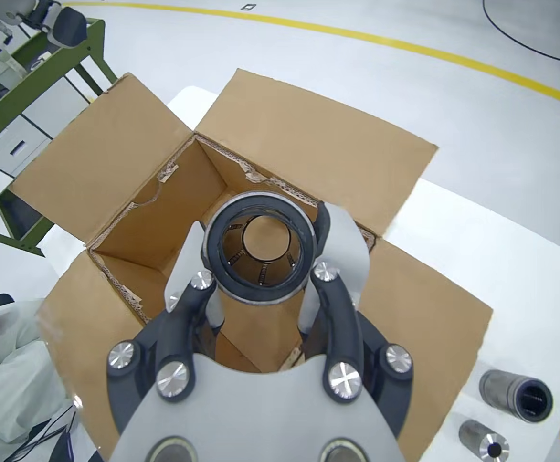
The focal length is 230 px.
Of the box @ (305, 137) and the cylinder @ (219, 266), which one is farther from the camera?
Looks like the box.
How far does the camera sit from the surface at (364, 23)?
Estimated at 162.3 centimeters.
By how much does the camera's distance to the surface at (310, 24) exceed its distance to the surface at (325, 361)?
It's 164.6 centimeters farther away.
From where this photo was taken, how far away is the surface at (221, 347)?
Roughly 33.9 centimeters.
